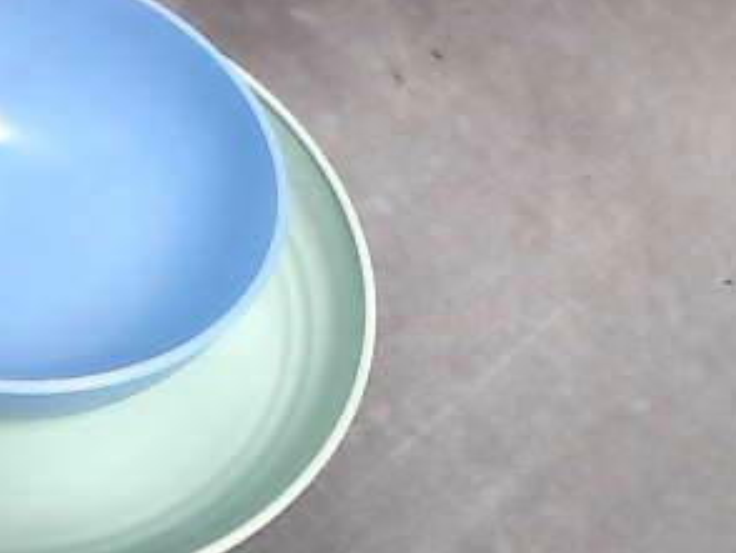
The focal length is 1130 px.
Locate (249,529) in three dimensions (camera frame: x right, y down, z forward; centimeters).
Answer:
(-3.0, 6.3, 28.5)

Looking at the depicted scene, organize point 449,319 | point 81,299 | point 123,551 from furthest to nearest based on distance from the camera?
point 449,319, point 81,299, point 123,551

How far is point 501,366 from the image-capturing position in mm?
386

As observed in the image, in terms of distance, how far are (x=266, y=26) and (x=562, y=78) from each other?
0.128m

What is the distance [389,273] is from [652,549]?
0.128m

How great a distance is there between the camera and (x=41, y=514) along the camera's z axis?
0.956 ft

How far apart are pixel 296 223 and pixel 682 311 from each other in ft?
0.547

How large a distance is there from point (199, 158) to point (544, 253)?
148 mm

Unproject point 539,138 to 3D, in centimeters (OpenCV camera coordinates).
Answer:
(6.9, -5.5, 45.5)

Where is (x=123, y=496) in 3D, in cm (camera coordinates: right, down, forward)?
(-6.3, 5.7, 29.9)

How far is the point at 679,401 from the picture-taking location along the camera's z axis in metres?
0.406

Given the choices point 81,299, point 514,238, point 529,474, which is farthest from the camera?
point 514,238

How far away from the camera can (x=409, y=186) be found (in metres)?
0.414

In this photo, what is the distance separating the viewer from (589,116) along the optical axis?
1.554 ft

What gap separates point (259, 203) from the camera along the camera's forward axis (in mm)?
314

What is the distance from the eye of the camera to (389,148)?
420 millimetres

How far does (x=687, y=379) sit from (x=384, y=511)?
0.139 m

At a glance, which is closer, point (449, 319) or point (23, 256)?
point (23, 256)

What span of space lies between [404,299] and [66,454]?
0.129 metres

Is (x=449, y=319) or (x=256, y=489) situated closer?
(x=256, y=489)

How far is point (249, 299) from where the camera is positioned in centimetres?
29.3

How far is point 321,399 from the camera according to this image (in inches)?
12.54

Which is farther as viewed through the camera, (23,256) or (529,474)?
(529,474)
